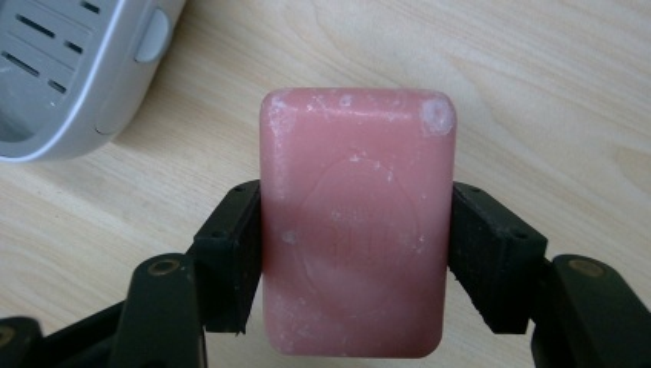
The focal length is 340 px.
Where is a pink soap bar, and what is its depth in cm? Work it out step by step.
Position in the image: (358, 143)
Edge pixels: (263, 223), (449, 223)
Size in the image = 449 - 263 = 186 px
Physical size ~ 4.7 cm
Distance from the camera = focal length * physical size / size in the image = 340 * 4.7 / 186 = 8.6 cm
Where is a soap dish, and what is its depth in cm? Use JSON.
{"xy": [89, 98], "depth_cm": 11.0}
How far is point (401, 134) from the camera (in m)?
0.08
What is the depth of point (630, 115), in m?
0.15
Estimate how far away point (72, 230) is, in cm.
17.3
